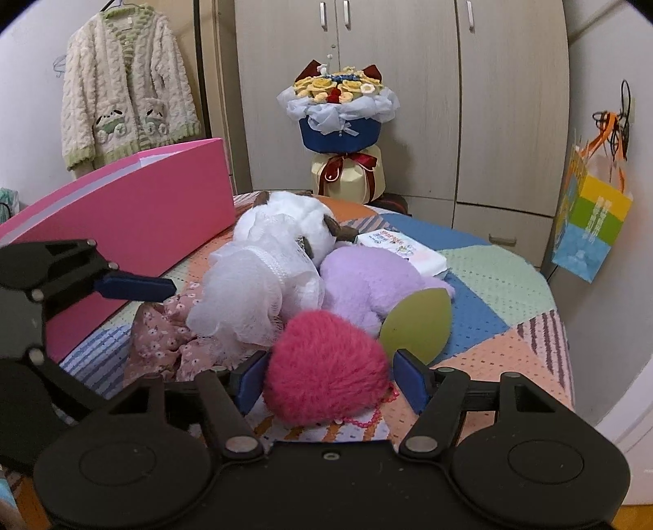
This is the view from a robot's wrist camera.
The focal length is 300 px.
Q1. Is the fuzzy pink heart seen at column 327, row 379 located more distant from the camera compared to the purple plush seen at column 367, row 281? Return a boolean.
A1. false

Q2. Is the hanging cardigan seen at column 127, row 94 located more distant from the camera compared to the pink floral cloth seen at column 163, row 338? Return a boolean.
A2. true

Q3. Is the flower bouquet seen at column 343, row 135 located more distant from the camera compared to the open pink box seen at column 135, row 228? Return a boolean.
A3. true

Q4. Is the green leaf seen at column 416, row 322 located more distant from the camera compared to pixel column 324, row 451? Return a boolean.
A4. true

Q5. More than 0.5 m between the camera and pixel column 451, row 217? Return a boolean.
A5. true

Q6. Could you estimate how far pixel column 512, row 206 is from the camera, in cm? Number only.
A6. 79.4

